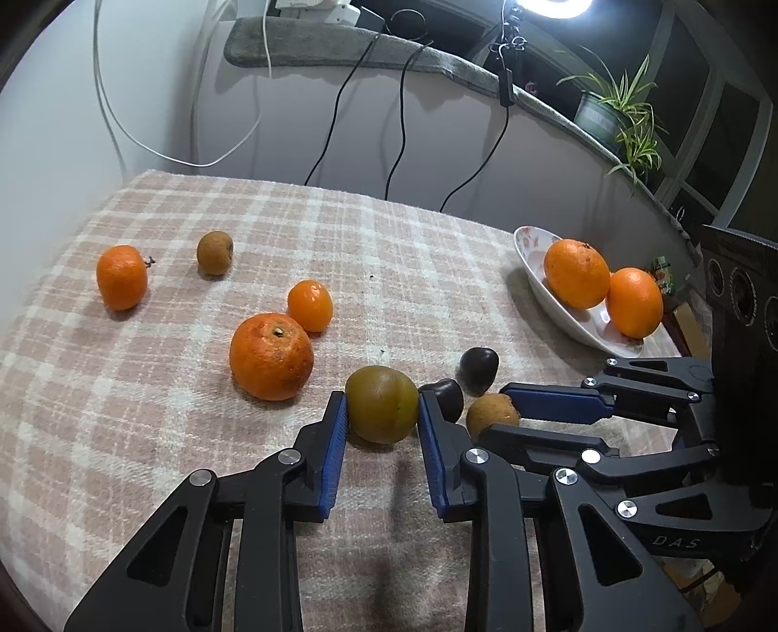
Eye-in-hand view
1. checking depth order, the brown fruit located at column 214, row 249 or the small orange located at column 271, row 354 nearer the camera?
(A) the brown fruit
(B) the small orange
(B) the small orange
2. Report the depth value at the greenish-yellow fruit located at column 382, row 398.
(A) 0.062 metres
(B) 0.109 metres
(B) 0.109 metres
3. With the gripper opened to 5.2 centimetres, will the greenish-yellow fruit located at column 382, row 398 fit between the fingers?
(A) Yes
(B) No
(A) Yes
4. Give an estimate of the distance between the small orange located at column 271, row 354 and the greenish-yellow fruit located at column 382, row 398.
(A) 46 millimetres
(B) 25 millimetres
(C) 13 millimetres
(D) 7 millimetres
(A) 46 millimetres
